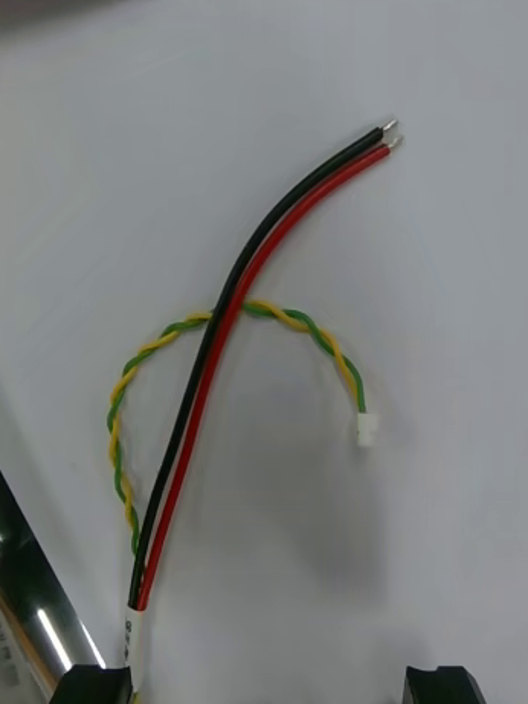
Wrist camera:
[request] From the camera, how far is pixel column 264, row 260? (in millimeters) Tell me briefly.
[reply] Looks like 104 millimeters.
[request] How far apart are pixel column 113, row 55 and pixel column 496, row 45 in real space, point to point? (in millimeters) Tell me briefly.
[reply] approx 60 millimeters
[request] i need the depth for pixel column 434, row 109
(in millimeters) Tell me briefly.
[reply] Roughly 97 millimeters.
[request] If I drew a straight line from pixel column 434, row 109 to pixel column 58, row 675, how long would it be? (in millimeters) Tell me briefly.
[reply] Around 133 millimeters.
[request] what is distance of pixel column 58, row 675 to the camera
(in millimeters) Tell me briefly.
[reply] Close to 126 millimeters.
